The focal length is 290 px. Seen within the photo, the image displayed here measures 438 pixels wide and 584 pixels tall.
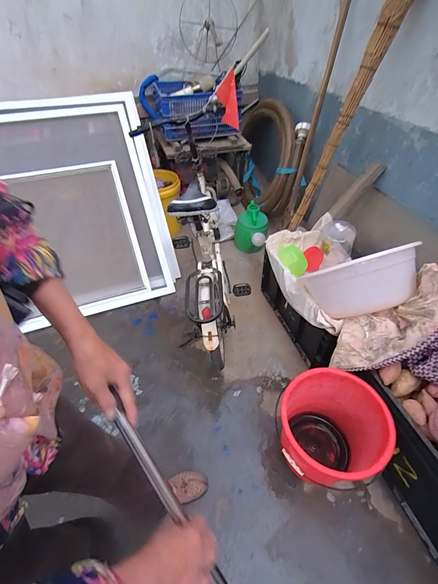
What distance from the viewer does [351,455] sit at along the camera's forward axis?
1079 millimetres

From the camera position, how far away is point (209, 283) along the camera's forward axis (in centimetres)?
112.6

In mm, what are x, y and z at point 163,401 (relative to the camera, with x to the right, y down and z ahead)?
(-242, 476, 1266)

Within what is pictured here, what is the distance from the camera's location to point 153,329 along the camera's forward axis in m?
1.510

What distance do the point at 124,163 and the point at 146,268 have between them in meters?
0.626

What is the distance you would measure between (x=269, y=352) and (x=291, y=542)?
694 millimetres

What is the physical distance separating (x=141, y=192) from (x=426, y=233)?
4.764 feet

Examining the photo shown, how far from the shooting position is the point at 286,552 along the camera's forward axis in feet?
2.959

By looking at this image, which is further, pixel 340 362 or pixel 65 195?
pixel 65 195

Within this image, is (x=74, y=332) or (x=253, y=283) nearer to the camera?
(x=74, y=332)

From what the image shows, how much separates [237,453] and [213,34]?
7.414 feet

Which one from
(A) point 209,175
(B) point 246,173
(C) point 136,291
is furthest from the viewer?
(B) point 246,173

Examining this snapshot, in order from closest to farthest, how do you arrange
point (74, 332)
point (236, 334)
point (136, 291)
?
point (74, 332) → point (236, 334) → point (136, 291)

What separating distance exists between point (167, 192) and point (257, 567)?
1.845 metres

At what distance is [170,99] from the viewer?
5.803ft

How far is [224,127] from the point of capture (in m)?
1.882

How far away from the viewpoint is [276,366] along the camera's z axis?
1.350 metres

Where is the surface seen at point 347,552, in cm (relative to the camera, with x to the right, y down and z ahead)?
(39.9, 80.8, 90.1)

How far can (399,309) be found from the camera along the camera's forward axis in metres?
0.990

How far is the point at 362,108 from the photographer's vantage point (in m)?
1.365

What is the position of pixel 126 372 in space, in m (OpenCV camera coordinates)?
(-0.138, 0.120, 0.433)

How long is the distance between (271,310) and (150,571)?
1.322 m
